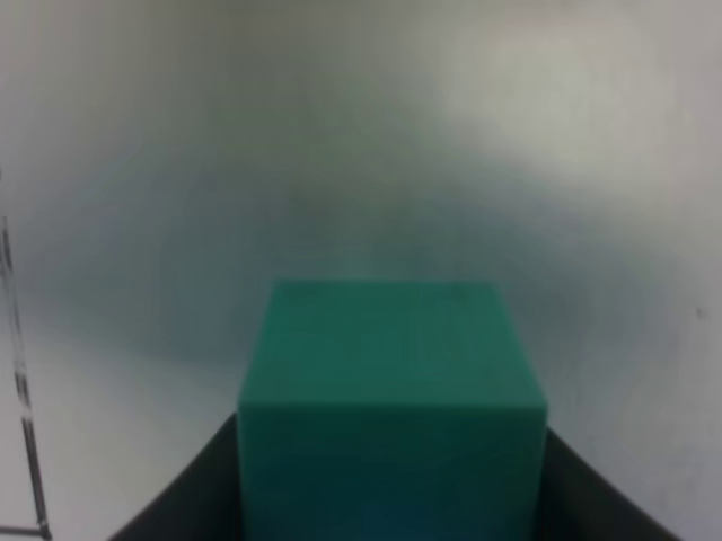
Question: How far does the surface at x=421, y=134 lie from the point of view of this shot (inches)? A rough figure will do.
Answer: 6 in.

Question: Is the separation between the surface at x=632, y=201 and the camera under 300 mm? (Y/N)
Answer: Y.

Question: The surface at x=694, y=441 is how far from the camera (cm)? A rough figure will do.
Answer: 17 cm.

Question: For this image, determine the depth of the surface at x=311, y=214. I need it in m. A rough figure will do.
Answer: 0.15 m.

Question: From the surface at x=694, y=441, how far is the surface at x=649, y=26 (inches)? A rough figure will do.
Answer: 4 in.

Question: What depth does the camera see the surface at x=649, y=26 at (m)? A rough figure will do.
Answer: 0.13 m.

